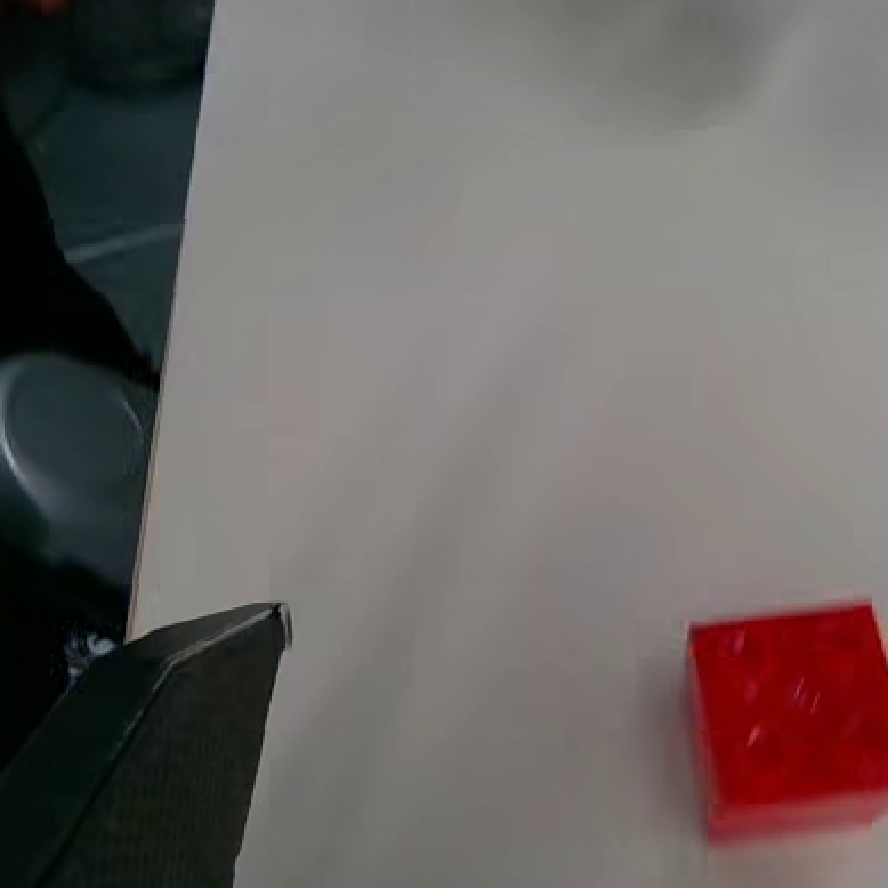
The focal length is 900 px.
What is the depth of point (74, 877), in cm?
5.6
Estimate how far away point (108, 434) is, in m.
0.39
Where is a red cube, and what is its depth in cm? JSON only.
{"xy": [802, 736], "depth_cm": 14.0}
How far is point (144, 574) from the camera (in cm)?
20.0
